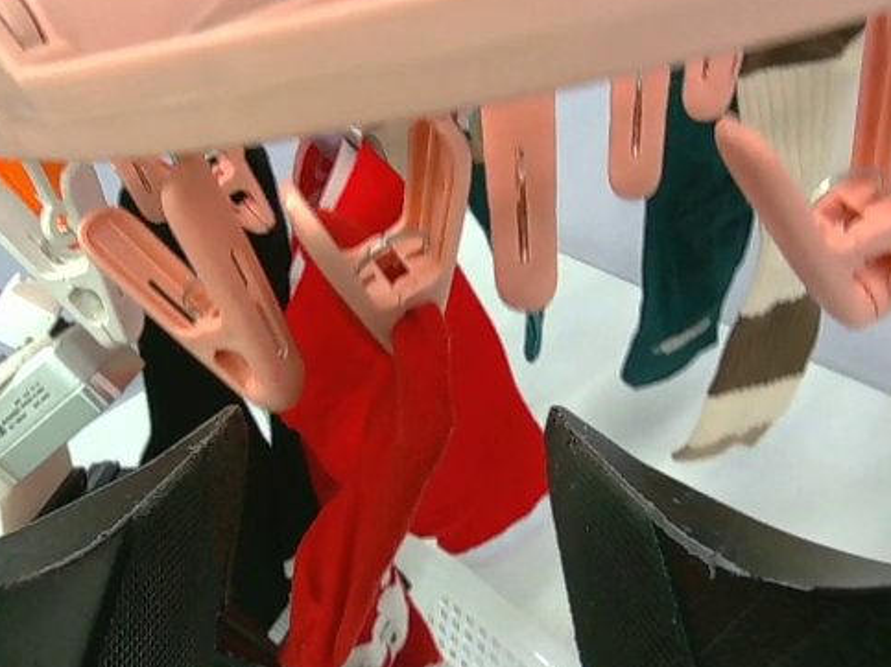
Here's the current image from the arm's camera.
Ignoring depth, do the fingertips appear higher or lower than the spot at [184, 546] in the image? higher
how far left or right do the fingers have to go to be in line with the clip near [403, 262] 0.2 centimetres right
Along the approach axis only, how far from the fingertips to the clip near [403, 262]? 2.7 centimetres
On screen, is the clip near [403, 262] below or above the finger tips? above
